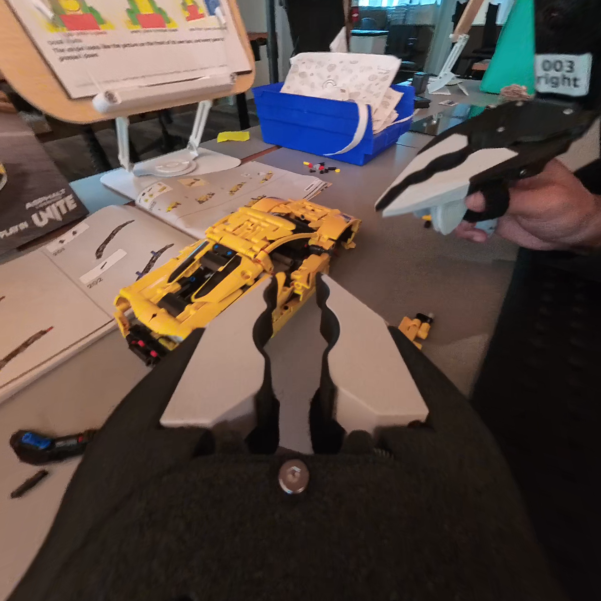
Query: Where along the depth axis is the document stand seen at (169, 162), counting from the camera? Tell me briefly.
Result: Around 49.3 centimeters.
Query: Where along the depth axis is the open instruction sheet seen at (65, 276), counting from the camera? Tell me briefly.
Result: Around 28.0 centimeters.
Query: Where along the depth axis is the folded booklet seen at (234, 185), counting from the camera? Tell me briefly.
Result: Around 43.9 centimeters.
Query: Where along the depth axis is the grey table seen at (406, 260), counting from the camera? Tell me briefly.
Result: Around 30.7 centimeters.
